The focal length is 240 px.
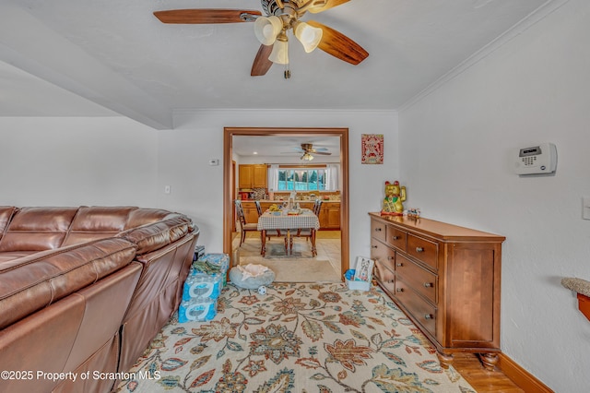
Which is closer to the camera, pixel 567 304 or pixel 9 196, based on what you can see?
pixel 567 304

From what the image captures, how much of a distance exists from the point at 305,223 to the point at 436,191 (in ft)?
7.46

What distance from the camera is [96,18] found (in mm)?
1487

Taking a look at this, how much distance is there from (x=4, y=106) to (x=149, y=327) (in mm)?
3663

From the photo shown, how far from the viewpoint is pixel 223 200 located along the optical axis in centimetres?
317

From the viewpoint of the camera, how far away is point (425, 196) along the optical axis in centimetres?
262

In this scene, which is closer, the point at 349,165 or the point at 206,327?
the point at 206,327

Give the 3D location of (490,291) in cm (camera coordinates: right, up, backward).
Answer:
(141, -68, -169)

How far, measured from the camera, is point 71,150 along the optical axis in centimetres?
345

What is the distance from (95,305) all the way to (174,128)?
2.67 meters

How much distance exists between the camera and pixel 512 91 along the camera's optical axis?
1610 millimetres

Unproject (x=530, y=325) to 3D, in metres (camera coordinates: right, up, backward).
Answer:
(1.48, -0.81, -1.48)

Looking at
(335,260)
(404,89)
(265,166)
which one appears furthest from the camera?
(265,166)

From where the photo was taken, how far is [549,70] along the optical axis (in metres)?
1.38

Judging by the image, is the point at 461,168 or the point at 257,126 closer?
the point at 461,168

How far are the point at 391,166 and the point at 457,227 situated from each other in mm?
1376

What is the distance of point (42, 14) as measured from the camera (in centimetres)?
145

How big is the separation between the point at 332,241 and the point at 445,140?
3.82 metres

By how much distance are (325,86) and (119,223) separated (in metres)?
2.73

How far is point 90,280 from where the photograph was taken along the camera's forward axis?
3.30 feet

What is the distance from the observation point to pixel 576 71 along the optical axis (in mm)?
1261

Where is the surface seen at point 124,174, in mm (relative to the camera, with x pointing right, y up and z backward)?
(-2466, 314, -3412)

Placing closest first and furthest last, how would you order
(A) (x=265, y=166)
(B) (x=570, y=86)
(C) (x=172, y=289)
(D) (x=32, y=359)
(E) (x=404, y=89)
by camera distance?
(D) (x=32, y=359) → (B) (x=570, y=86) → (C) (x=172, y=289) → (E) (x=404, y=89) → (A) (x=265, y=166)
